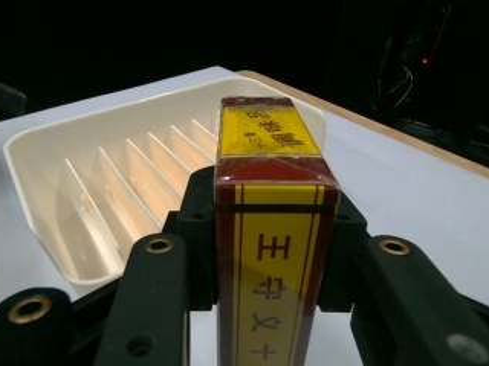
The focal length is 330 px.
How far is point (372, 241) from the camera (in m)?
0.073
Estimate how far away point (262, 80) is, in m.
0.622
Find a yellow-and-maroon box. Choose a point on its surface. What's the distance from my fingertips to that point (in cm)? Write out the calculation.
Where the fingertips would meet: pixel (254, 202), depth ≈ 11.2 cm
Yellow-and-maroon box: pixel (272, 221), depth ≈ 7.1 cm
Ahead = object depth − fingertip depth = 7.1 − 11.2 = -4.1 cm
Right of the fingertips ≈ 0.1 cm
Down from the fingertips ≈ 0.2 cm
Straight-line distance = √(ahead² + right² + down²) = √((-4.1)² + 0.1² + 0.2²) = 4.1 cm
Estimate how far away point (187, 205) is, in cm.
8.7
